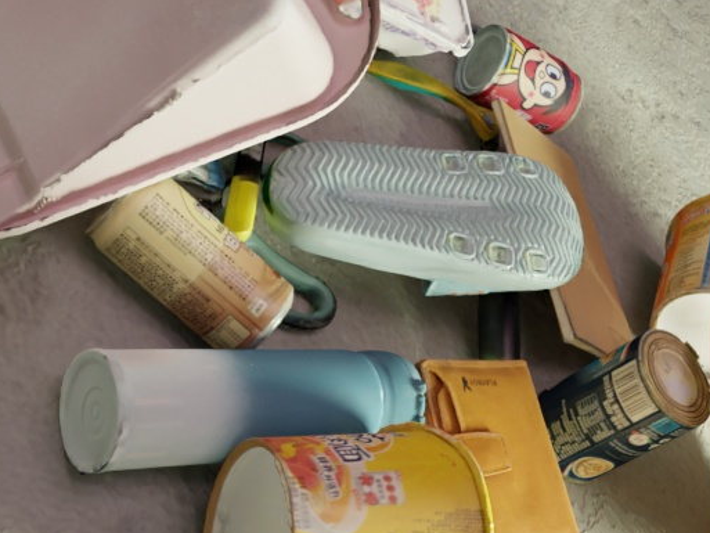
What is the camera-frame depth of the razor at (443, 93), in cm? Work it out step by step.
Opposite edges: (375, 58), (497, 137)
Real size across the line of sight ≈ 11.7 cm
Apparent size = √((497 − 375)² + (137 − 58)²) = 145 px
Focal length ≈ 1270 px
Distance = focal length × real size / apparent size = 1270 × 11.7 / 145 = 102.5 cm
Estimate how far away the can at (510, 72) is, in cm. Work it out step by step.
Opposite edges: (467, 51), (574, 117)
Real size across the line of sight ≈ 10.6 cm
Apparent size = √((574 − 467)² + (117 − 51)²) = 126 px
Distance = focal length × real size / apparent size = 1270 × 10.6 / 126 = 106.8 cm
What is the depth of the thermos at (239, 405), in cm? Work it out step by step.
Opposite edges: (57, 410), (424, 410)
Real size across the line of sight ≈ 20.7 cm
Apparent size = 424 − 57 = 367 px
Distance = focal length × real size / apparent size = 1270 × 20.7 / 367 = 71.6 cm
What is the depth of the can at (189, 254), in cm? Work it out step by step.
Opposite edges: (118, 199), (269, 335)
Real size across the line of sight ≈ 11.9 cm
Apparent size = √((269 − 118)² + (335 − 199)²) = 203 px
Distance = focal length × real size / apparent size = 1270 × 11.9 / 203 = 74.4 cm
